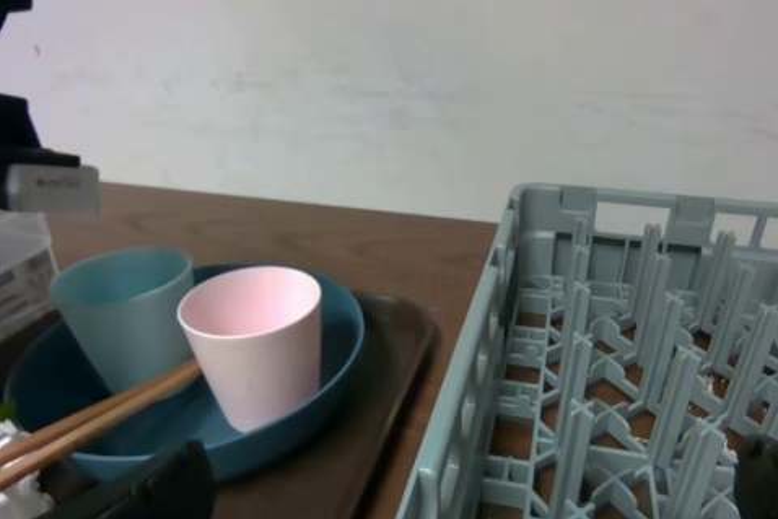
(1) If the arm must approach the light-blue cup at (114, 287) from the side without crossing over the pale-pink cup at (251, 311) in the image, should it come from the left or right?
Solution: left
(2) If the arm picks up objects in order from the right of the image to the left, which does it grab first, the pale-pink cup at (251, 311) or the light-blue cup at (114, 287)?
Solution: the pale-pink cup
